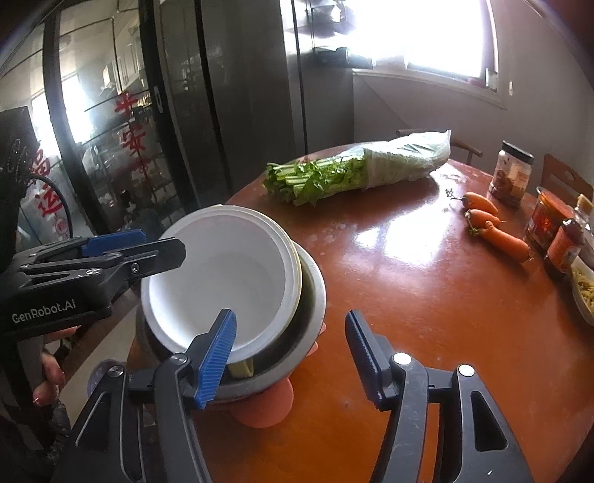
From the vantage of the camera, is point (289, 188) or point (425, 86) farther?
point (425, 86)

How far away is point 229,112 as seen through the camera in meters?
0.889

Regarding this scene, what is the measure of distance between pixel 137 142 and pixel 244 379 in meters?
1.576

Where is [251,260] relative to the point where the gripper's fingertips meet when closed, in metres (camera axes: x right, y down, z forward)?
(-0.033, -0.032, 0.044)

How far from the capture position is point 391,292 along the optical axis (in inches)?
8.90

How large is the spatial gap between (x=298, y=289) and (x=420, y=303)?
153 mm

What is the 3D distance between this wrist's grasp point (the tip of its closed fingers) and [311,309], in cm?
1.9

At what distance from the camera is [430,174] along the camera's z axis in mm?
441

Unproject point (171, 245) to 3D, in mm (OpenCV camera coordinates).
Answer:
(-70, -5, 120)

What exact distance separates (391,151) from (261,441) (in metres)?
0.418

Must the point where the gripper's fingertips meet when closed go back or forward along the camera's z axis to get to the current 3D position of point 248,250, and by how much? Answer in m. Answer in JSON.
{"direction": "forward", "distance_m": 0.042}

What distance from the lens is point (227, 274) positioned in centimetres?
17.4

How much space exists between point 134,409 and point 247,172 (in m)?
1.146

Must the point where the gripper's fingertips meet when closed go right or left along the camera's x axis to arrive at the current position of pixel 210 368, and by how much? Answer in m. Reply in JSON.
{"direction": "left", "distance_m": 0.033}

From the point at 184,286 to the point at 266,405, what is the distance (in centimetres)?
10.5

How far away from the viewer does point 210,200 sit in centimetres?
146.0

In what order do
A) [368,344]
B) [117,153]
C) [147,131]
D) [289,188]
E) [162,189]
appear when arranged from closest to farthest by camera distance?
[368,344], [289,188], [117,153], [147,131], [162,189]

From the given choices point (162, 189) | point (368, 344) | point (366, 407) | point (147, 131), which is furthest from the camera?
point (162, 189)

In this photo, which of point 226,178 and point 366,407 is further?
point 226,178

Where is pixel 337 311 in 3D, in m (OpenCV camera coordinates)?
(0.044, 0.055, 0.217)

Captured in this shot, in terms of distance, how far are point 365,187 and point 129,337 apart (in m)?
1.295

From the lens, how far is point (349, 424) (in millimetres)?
137

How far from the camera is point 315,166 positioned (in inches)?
12.14

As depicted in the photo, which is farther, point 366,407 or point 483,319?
point 483,319

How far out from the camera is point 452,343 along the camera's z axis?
0.171 m

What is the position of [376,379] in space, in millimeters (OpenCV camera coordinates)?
(29, 44, 68)

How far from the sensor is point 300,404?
154 mm
